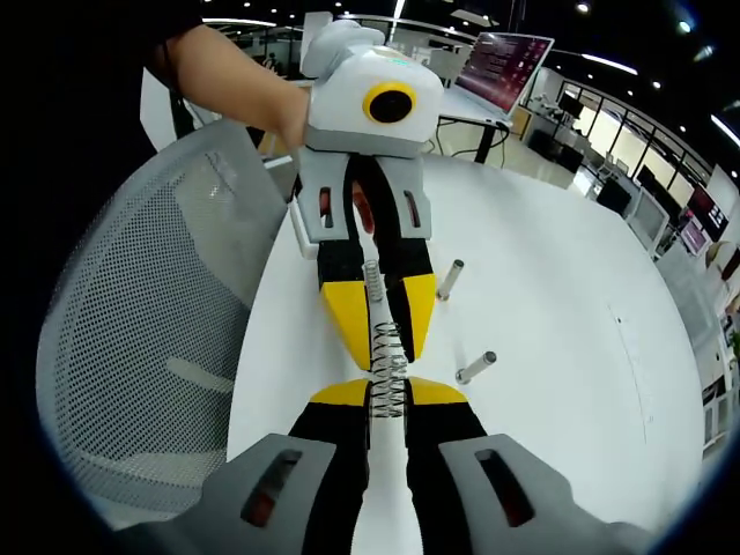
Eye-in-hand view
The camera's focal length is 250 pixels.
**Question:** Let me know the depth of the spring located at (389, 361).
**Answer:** From the viewpoint of this photo, the spring located at (389, 361) is 0.125 meters away.

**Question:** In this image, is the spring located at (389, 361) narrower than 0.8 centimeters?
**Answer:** no

